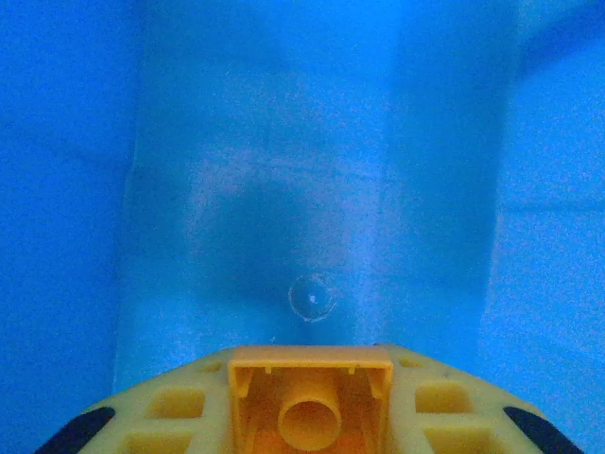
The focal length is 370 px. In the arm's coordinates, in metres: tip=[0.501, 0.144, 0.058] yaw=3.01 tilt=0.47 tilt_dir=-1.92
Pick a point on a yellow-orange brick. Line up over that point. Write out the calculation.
Yellow-orange brick: pixel (310, 376)
Going straight down, the gripper lands at: (307, 367)
Offset right in the image ~ -0.002 m
Offset up in the image ~ 0.006 m (as if seen from straight overhead; perspective puts the point's pixel below the landing spot)
Image right, in the arm's axes = (cos(yaw), sin(yaw)) = (cos(3.01), sin(3.01)) = (-0.991, 0.131)
Image up, in the arm's axes = (-sin(yaw), cos(yaw)) = (-0.131, -0.991)
Move = offset right * image right + offset up * image up = -0.002 * (-0.991, 0.131) + 0.006 * (-0.131, -0.991) = (0.001, -0.006) m
New position = tip + move = (0.501, 0.144) + (0.001, -0.006) = (0.502, 0.138) m
Distance to move = sqrt(0.001**2 + (-0.006)**2) = 0.006 m
Already lined up (within 0.02 m)? 0.006 < 0.02, so yes
